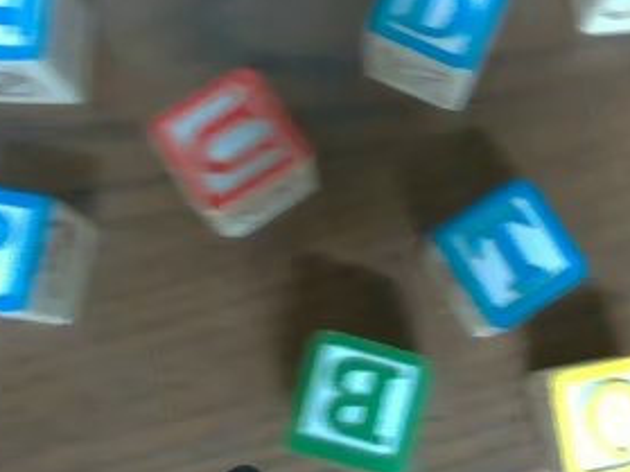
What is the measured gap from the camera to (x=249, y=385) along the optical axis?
20.7cm

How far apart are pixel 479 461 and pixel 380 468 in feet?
0.13

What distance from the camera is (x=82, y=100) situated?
22.8 cm

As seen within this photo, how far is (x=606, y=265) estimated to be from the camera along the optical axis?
8.07 inches

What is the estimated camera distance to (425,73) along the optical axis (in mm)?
204

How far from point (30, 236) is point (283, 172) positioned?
6.2 centimetres

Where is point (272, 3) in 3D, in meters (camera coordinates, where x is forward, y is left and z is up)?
(0.229, 0.012, 0.070)

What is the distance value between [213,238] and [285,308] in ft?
0.10

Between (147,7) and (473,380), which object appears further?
(147,7)

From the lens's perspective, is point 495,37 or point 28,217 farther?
point 495,37

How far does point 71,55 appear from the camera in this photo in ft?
0.71

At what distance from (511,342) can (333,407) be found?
0.06 metres

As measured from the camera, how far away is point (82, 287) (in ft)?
0.71

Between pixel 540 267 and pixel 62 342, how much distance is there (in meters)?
0.13

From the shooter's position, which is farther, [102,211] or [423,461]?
[102,211]

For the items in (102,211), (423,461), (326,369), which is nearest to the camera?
(326,369)

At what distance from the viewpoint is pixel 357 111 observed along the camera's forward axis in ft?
0.73

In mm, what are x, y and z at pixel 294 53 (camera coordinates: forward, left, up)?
(226, 5, 55)

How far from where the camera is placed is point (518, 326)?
20.4 cm

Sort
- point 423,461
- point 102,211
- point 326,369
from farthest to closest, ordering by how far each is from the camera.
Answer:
point 102,211 → point 423,461 → point 326,369

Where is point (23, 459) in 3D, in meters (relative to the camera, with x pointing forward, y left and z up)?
(0.208, 0.075, -0.059)

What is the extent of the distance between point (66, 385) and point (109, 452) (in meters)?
0.02

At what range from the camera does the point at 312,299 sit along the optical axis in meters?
0.21
